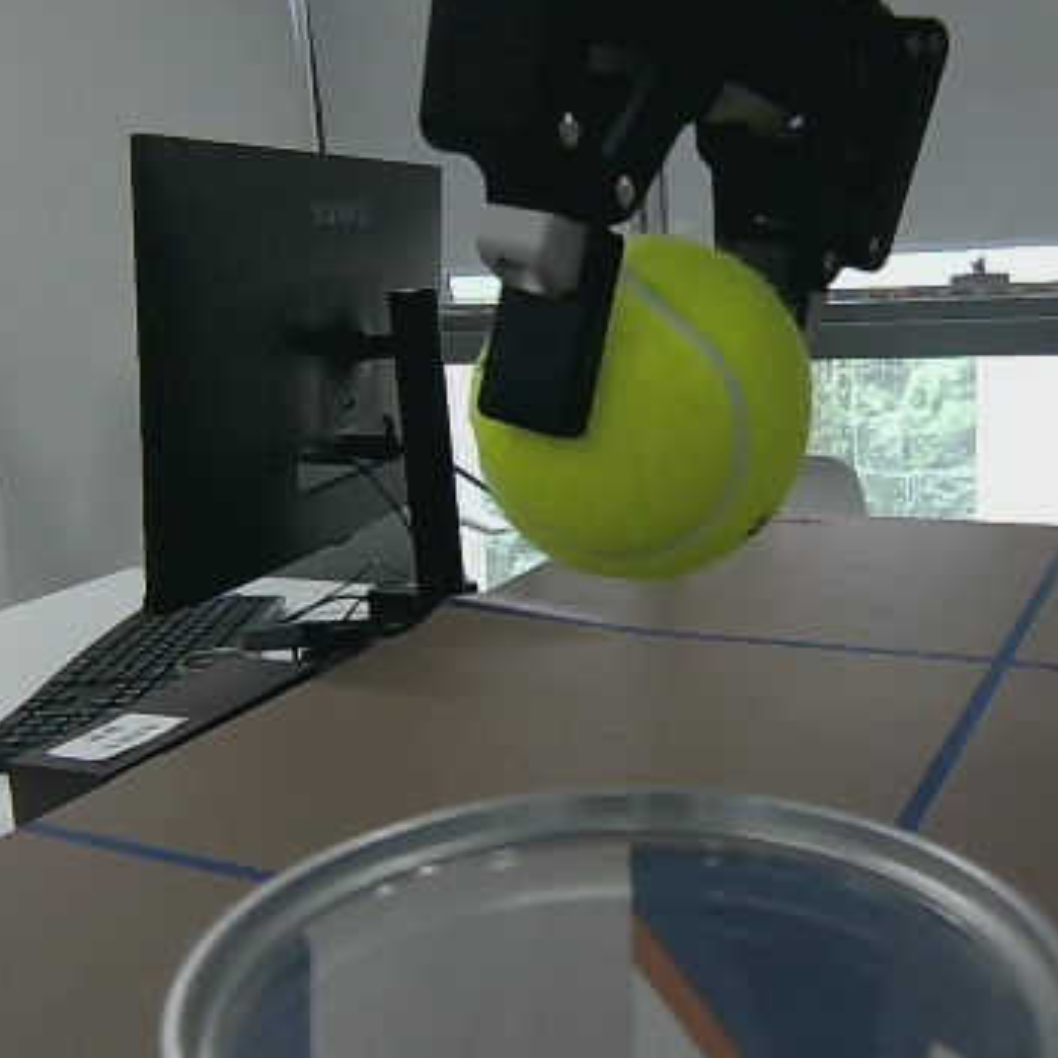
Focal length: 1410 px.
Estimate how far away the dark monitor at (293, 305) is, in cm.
108.2
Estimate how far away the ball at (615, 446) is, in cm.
28.4
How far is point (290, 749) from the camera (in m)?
0.773
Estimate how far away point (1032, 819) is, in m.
0.640
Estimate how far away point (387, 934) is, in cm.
28.8
